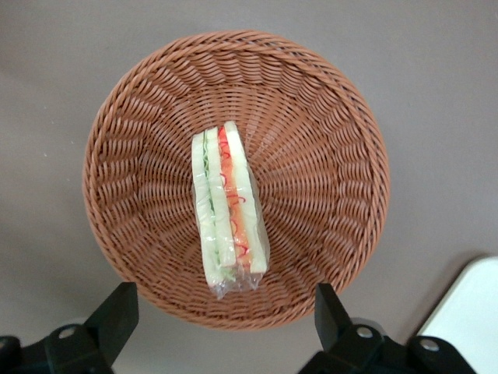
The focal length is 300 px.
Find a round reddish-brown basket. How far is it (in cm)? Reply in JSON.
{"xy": [315, 149], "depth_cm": 31.7}
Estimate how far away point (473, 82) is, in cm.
31.1
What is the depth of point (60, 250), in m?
0.367
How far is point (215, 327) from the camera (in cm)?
32.3
